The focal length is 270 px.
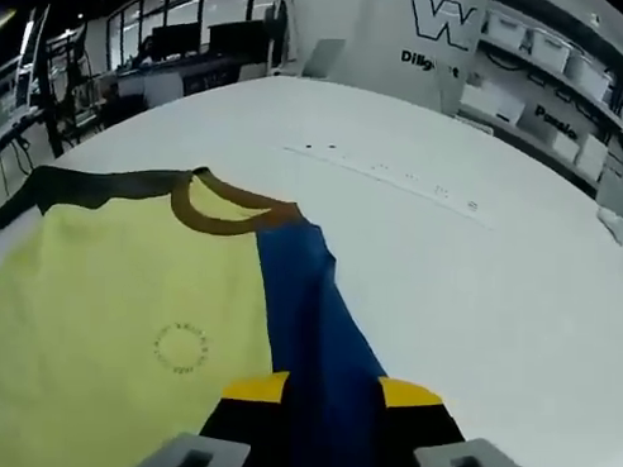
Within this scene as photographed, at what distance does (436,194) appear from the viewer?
22.7 centimetres

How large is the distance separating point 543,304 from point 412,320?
14.6 cm

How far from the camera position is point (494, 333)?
150mm

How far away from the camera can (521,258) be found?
0.634 ft

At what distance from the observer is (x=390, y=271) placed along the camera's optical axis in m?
0.17

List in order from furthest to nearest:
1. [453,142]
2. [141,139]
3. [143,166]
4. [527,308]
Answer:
1. [453,142]
2. [141,139]
3. [143,166]
4. [527,308]

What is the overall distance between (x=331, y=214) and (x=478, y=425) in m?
0.18

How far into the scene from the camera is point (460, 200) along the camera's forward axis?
0.744ft

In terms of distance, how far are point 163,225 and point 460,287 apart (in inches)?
8.85

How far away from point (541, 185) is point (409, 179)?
248 millimetres

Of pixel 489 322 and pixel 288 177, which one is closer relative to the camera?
pixel 489 322

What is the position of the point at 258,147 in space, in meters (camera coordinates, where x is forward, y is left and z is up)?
(0.242, 0.050, 0.082)

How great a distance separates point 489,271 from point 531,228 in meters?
0.11

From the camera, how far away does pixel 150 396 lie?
0.355 ft

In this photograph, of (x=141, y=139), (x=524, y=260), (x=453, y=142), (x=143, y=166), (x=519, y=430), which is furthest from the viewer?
(x=453, y=142)

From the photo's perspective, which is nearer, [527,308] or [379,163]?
[527,308]

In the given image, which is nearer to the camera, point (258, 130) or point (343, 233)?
point (343, 233)

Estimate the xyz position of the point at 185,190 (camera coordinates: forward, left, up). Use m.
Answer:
(0.203, 0.105, 0.037)

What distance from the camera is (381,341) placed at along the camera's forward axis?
146 millimetres

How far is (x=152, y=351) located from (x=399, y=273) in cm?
16.7

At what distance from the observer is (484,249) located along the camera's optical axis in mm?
194

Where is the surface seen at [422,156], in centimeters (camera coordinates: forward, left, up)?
(26.1, -11.7, 8.5)

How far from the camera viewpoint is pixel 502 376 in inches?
5.15
